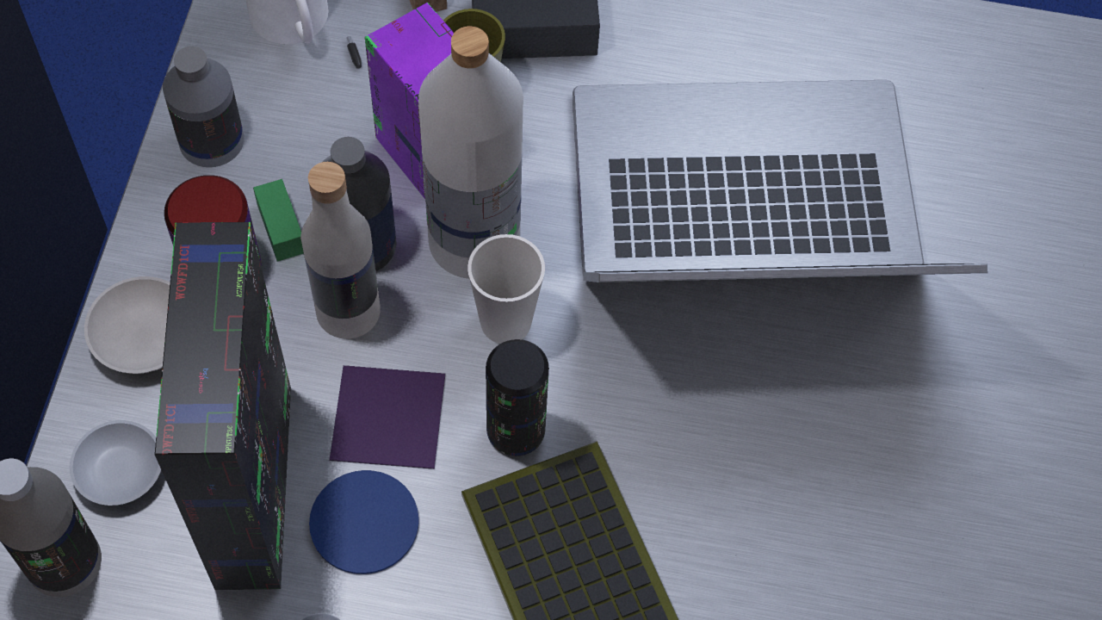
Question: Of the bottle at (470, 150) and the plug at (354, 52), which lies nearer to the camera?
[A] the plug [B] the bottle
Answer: B

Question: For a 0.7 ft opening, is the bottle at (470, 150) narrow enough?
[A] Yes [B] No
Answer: A

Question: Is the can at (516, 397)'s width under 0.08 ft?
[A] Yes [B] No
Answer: B

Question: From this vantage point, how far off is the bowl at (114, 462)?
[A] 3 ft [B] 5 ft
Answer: B

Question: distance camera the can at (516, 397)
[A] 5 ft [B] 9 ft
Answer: A

